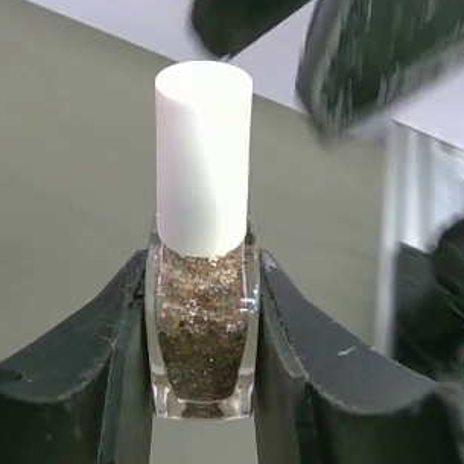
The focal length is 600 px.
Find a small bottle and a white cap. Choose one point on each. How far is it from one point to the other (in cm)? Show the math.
Small bottle: pixel (203, 256), depth: about 10.2 cm
White cap: pixel (203, 96), depth: about 8.6 cm
Offset across the image: about 2.5 cm
Depth offset = 10.2 - 8.6 = 1.6 cm
Straight-line distance = sqrt(offset across the image^2 + depth offset^2) = sqrt(2.5^2 + 1.6^2) = 3.0 cm
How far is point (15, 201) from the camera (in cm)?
49.7
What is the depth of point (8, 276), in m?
0.45
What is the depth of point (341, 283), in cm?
53.4
